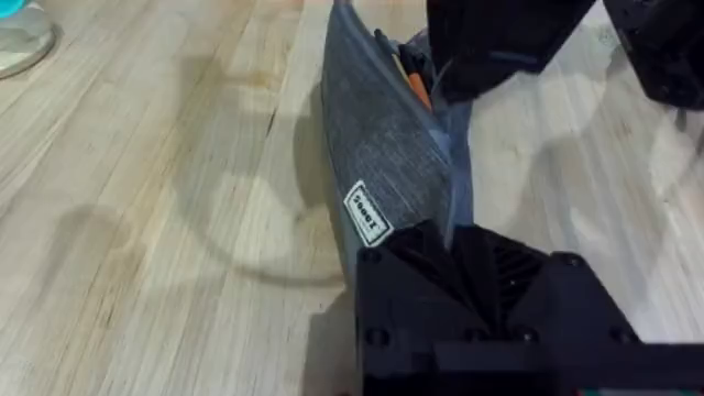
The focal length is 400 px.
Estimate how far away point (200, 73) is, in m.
0.333
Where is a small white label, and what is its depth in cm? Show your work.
Pixel: (375, 229)
Edge pixels: (353, 222), (377, 206)
Span in pixels = √((377 - 353)² + (222 - 206)²) = 29 px
Real span ≈ 1.8 cm
Distance from the camera = focal length · real span / span in pixels = 400 · 1.8 / 29 = 24.8 cm
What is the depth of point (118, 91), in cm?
30.6
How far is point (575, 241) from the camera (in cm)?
31.0
